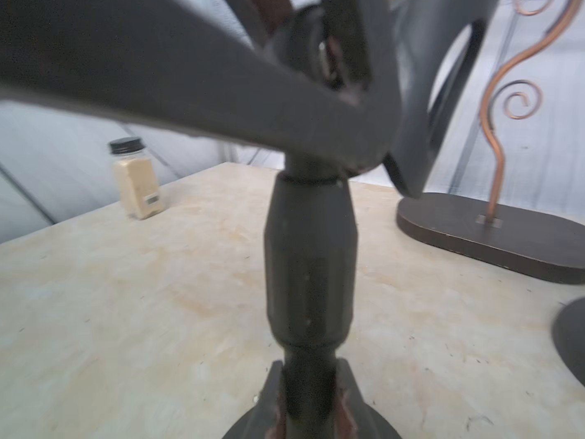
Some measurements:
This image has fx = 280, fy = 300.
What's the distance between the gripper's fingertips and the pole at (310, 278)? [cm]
4.5
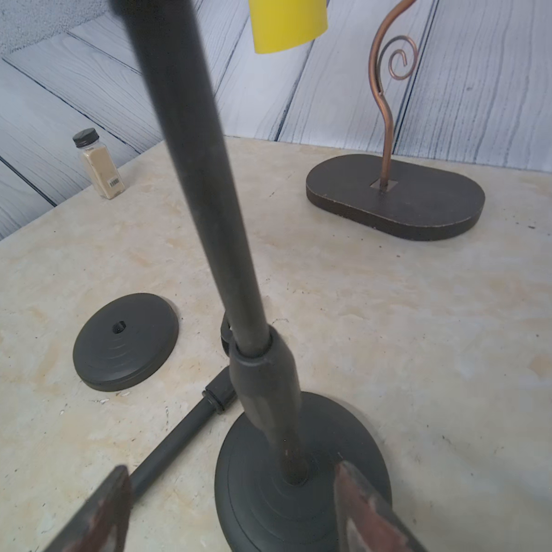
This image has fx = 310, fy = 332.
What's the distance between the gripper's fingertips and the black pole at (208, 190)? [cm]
7.7
